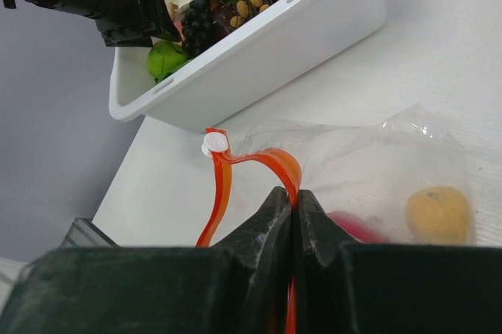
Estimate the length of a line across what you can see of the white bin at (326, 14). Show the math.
Real size ≈ 40.8 cm
Edges: (109, 106), (385, 12)
Size in pixels = √((385 - 109)² + (106 - 12)²) = 292 px
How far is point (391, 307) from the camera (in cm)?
3.1
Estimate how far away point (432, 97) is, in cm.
38.4
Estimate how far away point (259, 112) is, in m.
0.509
